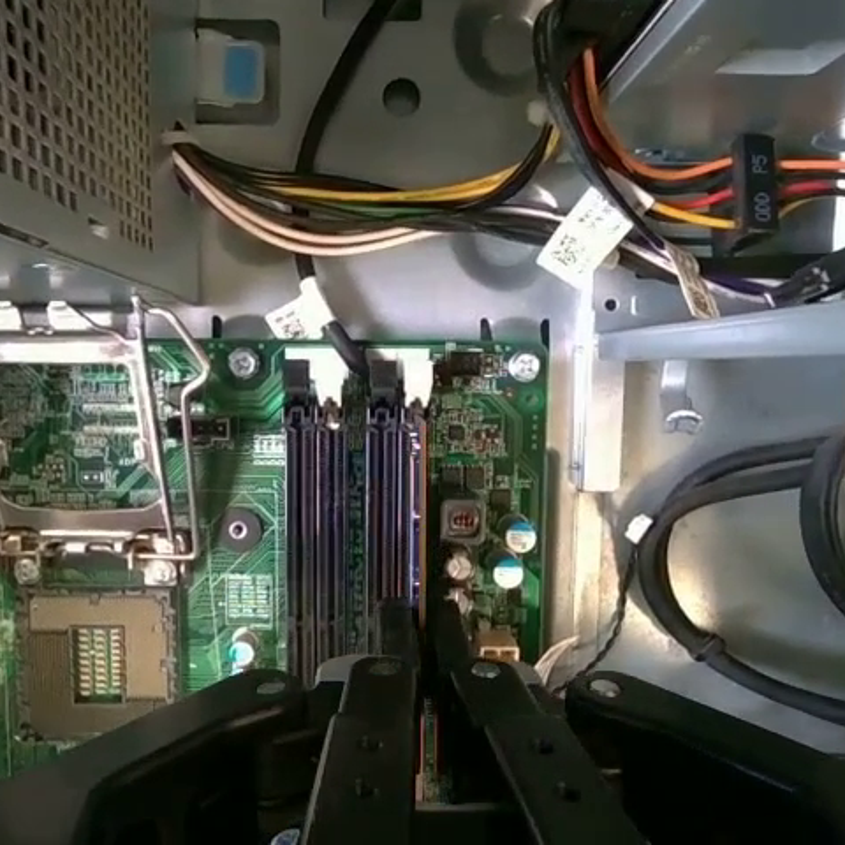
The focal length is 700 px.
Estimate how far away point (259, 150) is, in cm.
18.3
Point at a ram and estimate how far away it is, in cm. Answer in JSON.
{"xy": [418, 500], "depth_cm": 16.1}
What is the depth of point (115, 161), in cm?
12.6
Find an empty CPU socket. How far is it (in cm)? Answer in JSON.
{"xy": [87, 652], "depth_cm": 18.5}
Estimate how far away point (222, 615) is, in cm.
18.5
